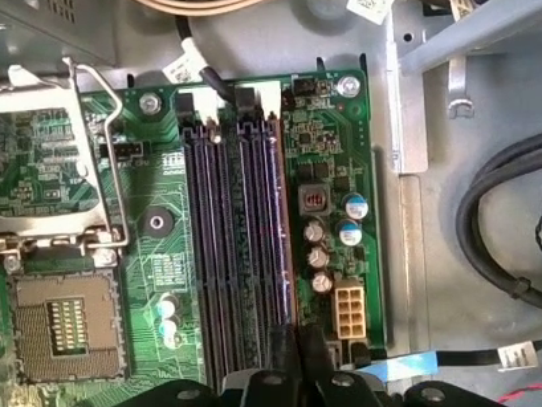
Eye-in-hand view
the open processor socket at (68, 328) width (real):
4 cm.
